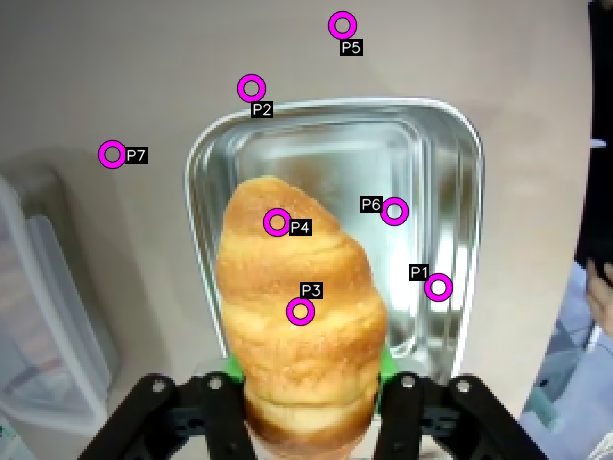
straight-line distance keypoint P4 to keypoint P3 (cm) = 2.4
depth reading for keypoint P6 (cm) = 20.5
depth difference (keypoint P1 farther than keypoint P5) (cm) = 2.9
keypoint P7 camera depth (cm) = 19.0
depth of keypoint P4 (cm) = 9.6
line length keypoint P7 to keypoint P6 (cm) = 17.1
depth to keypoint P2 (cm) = 18.0
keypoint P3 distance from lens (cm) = 9.3
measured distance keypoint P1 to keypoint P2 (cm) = 15.3
